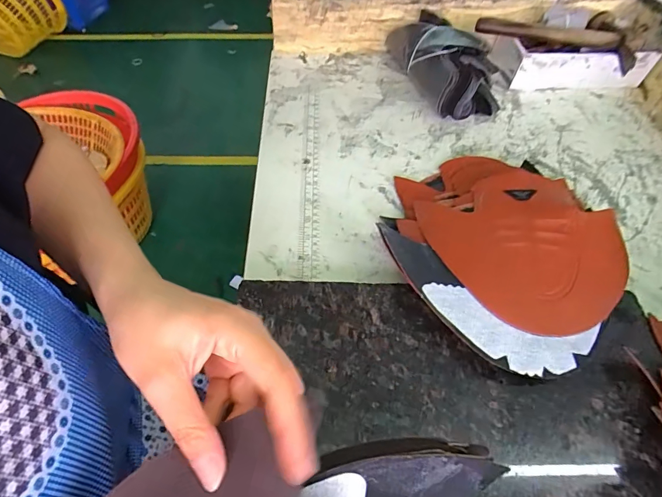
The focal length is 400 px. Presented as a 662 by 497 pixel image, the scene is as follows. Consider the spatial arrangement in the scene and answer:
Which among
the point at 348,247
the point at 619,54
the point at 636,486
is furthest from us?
the point at 619,54

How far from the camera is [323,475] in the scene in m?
0.24

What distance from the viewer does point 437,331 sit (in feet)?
1.14

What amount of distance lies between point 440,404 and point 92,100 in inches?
51.01

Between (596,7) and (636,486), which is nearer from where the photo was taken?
(636,486)

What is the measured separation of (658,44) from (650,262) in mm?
331

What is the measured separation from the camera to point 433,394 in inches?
12.52

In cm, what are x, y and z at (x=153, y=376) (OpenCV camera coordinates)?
(-9.5, 6.8, 20.4)

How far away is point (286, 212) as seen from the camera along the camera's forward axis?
0.44m

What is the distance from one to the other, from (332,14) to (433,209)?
0.36 meters

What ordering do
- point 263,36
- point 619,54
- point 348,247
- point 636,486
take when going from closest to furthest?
1. point 636,486
2. point 348,247
3. point 619,54
4. point 263,36

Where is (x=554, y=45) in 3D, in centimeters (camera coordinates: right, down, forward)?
(30.5, -27.9, 57.7)

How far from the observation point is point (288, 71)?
596 millimetres

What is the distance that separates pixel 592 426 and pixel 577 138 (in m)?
0.37

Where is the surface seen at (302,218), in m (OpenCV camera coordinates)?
(-0.033, -0.033, 0.443)

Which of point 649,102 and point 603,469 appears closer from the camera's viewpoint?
point 603,469

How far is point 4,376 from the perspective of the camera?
0.17 metres

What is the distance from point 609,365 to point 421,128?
0.33 meters

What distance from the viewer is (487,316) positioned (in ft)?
1.10

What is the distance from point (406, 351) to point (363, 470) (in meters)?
0.12

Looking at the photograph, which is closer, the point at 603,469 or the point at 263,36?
the point at 603,469

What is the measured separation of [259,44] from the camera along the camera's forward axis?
1981mm

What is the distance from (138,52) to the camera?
2070mm
